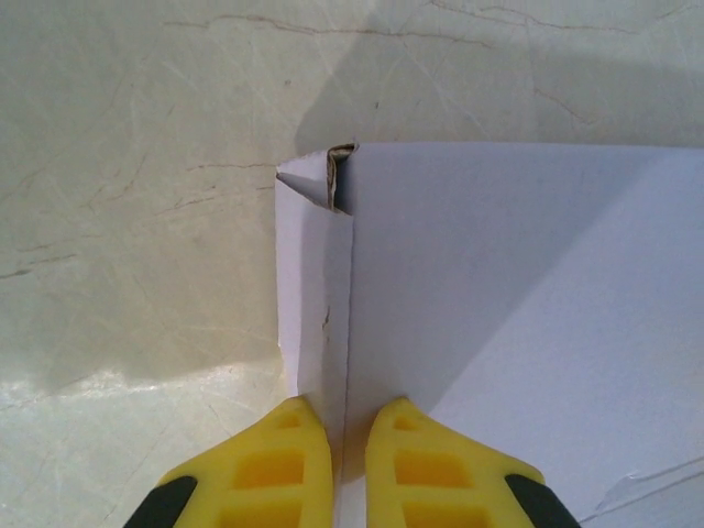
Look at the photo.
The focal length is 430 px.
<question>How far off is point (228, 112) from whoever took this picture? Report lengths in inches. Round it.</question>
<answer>3 in</answer>
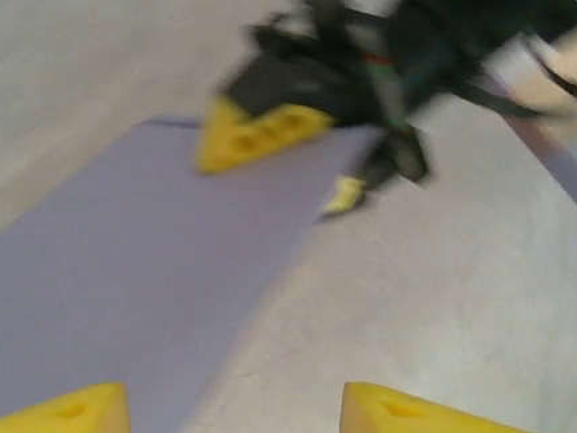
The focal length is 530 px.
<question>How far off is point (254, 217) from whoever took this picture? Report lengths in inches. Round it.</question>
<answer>9 in</answer>
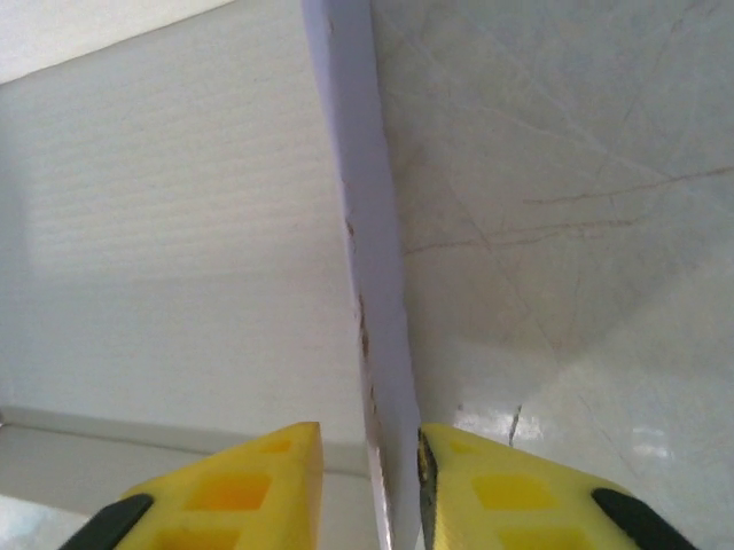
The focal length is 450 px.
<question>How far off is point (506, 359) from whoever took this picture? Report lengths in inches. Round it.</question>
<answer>4 in</answer>
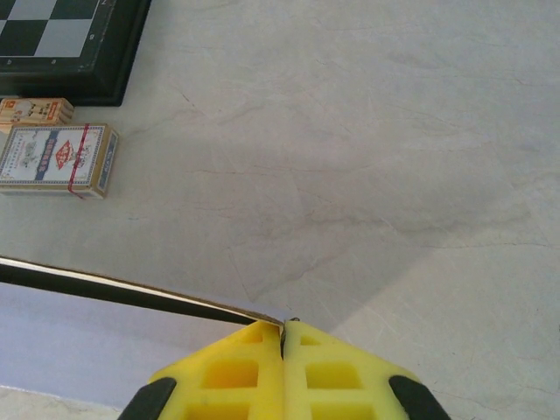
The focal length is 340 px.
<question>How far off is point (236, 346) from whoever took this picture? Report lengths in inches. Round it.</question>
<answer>3 in</answer>
